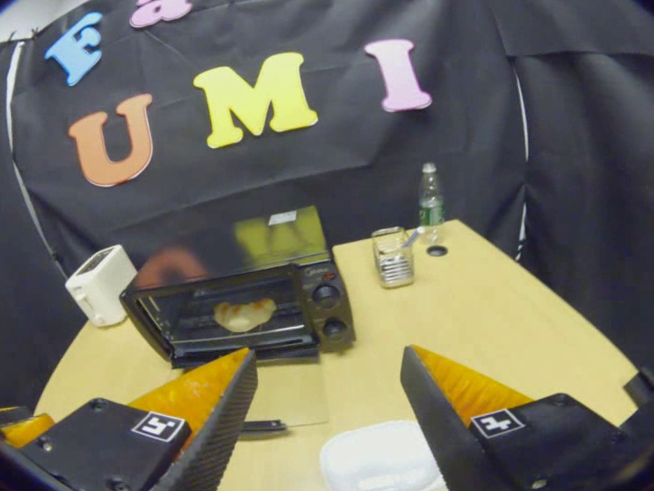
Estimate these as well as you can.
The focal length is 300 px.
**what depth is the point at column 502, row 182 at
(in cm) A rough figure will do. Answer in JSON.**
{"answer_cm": 95}

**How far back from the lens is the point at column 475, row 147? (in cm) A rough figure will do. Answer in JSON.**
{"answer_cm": 88}

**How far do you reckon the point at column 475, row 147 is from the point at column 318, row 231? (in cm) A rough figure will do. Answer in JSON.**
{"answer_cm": 78}

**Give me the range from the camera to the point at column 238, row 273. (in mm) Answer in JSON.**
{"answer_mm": 374}

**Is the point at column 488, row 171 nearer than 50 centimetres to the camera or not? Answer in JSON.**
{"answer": false}

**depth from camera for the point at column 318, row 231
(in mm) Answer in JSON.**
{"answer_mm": 479}

